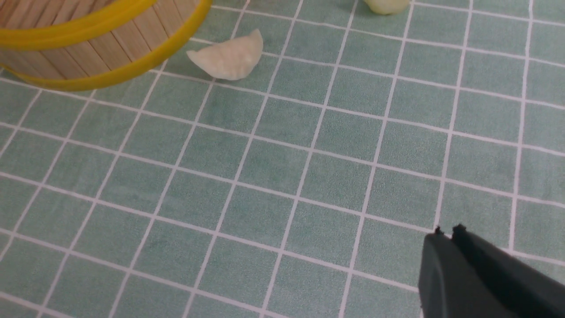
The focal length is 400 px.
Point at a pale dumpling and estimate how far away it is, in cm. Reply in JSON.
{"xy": [228, 60], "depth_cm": 32.5}
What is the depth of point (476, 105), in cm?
30.9
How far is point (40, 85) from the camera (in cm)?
35.3
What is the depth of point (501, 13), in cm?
34.2
